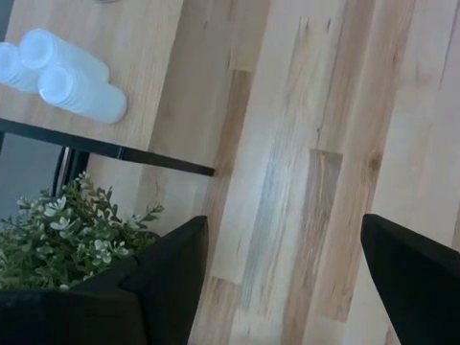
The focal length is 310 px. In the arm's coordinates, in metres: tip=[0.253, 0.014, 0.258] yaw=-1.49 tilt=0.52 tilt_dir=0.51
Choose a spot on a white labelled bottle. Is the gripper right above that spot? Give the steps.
White labelled bottle: at (47, 51)
Spot straight below the gripper: (318, 217)
Offset right in the picture ≈ -0.181 m
Offset up in the picture ≈ 0.125 m
Picture right, in the arm's axes = (cos(yaw), sin(yaw)) = (cos(-1.49), sin(-1.49)) = (0.081, -0.997)
Picture up, in the arm's axes = (-sin(yaw), cos(yaw)) = (0.997, 0.081)
Move = offset right × picture right + offset up × picture up = -0.181 × (0.081, -0.997) + 0.125 × (0.997, 0.081) = (0.110, 0.191) m
Target = tip + move = (0.253, 0.014) + (0.110, 0.191) = (0.363, 0.205) m
Distance to move = √(0.110² + 0.191²) = 0.220 m
Lined up (within 0.02 m)? 0.220 ≥ 0.02, so no
